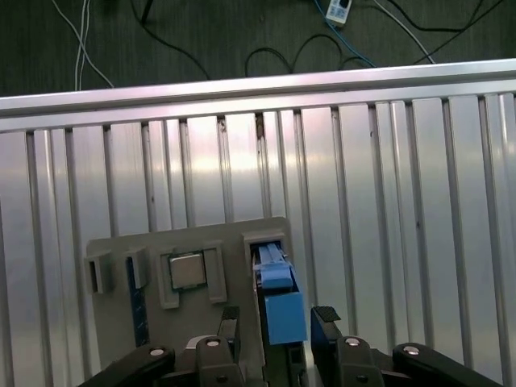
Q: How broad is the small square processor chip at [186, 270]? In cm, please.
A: 3.3
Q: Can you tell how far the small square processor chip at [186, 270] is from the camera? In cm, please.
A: 31.4
